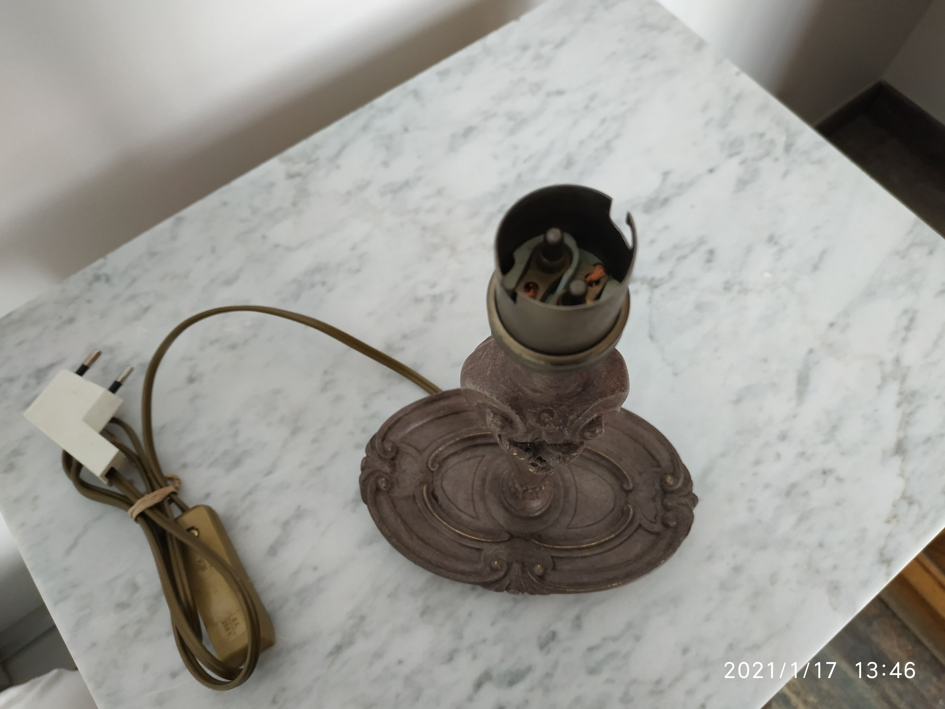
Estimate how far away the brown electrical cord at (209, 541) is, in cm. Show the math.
Opposite edges: (399, 360), (191, 674)
Actual size ≈ 17.2 cm
Apparent size = √((399 - 191)² + (674 - 360)²) = 377 px
Focal length ≈ 660 px
Distance = focal length · actual size / apparent size = 660 · 17.2 / 377 = 30.1 cm
